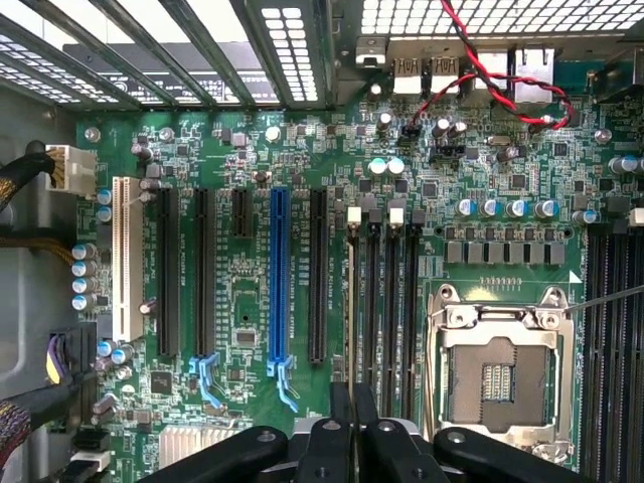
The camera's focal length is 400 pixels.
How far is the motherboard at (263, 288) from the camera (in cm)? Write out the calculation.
Actual size ≈ 27.4 cm
Edges: (79, 294), (586, 279)
Size in the image = √((586 - 79)² + (294 - 279)²) = 507 px
Depth = focal length · actual size / size in the image = 400 · 27.4 / 507 = 21.6 cm
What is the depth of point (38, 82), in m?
0.178
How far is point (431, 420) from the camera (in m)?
0.211
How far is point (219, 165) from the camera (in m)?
0.216
